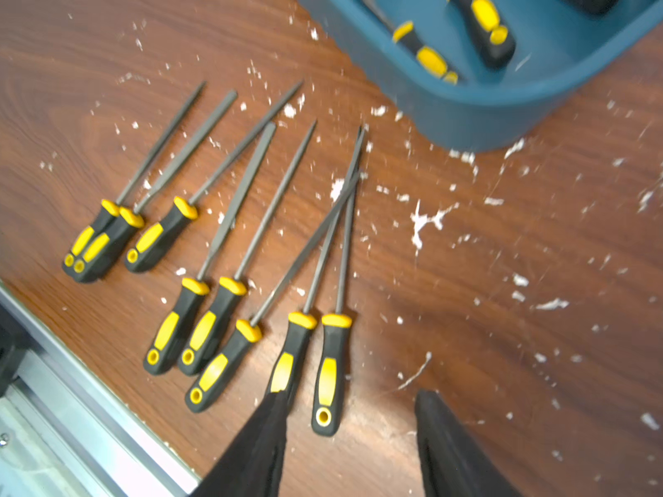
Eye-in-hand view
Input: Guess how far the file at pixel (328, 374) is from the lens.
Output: About 15.7 cm.
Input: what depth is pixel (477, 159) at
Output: About 16.8 cm.
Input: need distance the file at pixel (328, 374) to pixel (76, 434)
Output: About 20.8 cm.
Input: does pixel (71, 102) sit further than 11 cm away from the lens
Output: Yes.
